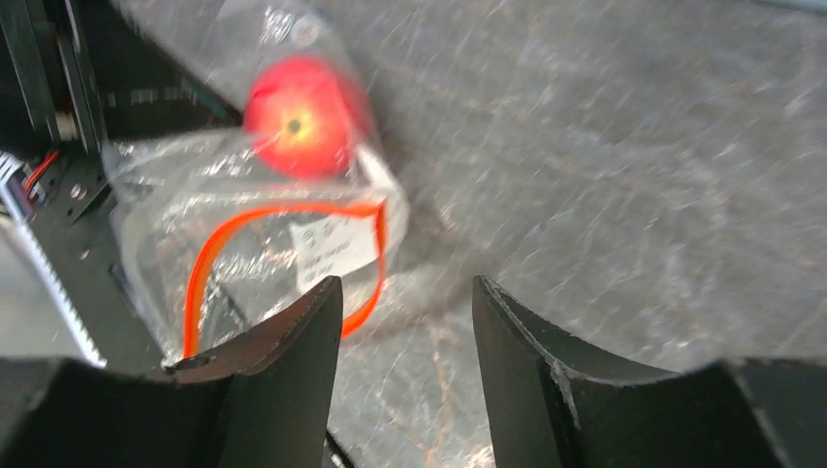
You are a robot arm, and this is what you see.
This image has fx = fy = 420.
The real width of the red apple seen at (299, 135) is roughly 5.6 centimetres.
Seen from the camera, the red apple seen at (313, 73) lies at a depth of 23.7 centimetres.
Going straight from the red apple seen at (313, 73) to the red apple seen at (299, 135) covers 3.6 centimetres.
